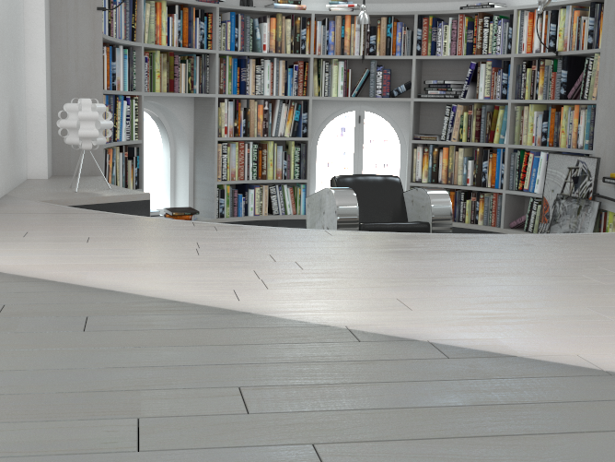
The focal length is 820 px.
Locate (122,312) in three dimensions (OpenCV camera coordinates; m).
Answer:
(-0.45, 0.20, 1.99)

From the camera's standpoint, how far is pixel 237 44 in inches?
286

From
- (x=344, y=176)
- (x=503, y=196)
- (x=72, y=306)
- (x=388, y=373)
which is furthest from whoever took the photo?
(x=503, y=196)

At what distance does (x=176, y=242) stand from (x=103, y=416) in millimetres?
1684

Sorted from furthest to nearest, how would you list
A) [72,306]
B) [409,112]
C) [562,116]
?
[409,112], [562,116], [72,306]

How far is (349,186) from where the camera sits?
5.87m

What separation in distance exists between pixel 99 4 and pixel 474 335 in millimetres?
4290

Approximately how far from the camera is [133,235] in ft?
10.2

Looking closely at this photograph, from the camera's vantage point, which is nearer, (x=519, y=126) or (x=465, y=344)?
(x=465, y=344)

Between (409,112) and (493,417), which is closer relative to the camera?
(493,417)

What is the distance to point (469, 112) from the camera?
733cm

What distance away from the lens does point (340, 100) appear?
7.93 metres

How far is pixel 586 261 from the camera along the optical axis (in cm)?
287

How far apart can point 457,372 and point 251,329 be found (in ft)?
1.61

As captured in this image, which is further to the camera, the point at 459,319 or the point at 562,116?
the point at 562,116

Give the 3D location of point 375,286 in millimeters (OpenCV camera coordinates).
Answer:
(194, 159, 2372)

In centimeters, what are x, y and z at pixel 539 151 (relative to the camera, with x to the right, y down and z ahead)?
(194, -67, 699)

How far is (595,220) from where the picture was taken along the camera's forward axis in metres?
6.15

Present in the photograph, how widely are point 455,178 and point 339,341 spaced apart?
585 cm

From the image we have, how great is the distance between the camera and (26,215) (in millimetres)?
3582

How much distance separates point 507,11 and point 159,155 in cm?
2240

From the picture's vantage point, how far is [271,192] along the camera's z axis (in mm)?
7613

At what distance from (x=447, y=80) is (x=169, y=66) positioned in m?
2.48
